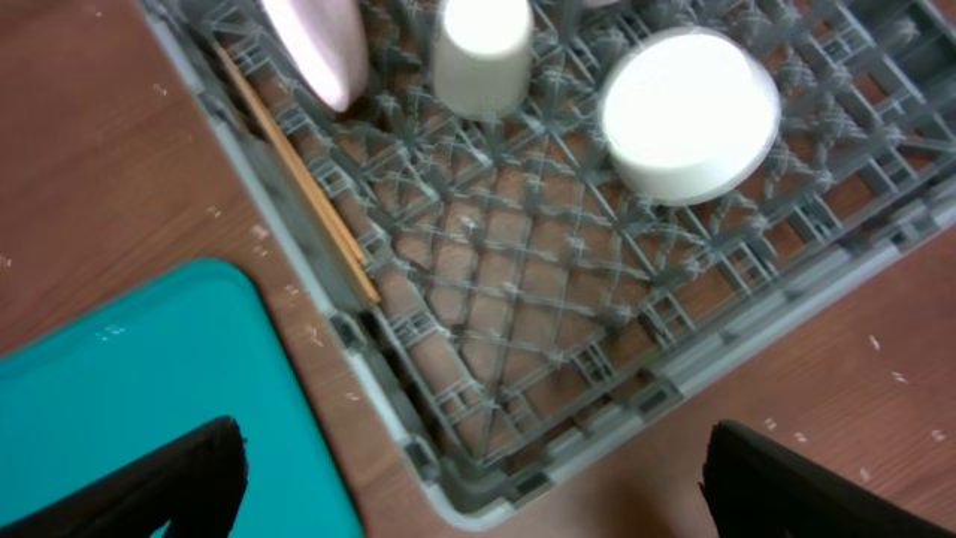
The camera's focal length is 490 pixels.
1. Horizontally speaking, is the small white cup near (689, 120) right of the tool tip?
yes
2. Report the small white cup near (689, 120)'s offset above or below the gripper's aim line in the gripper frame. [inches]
1.1 inches up
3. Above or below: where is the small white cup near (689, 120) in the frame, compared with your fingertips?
above
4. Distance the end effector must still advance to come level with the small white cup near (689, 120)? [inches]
around 9.9 inches
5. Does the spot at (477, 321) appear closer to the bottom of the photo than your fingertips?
no
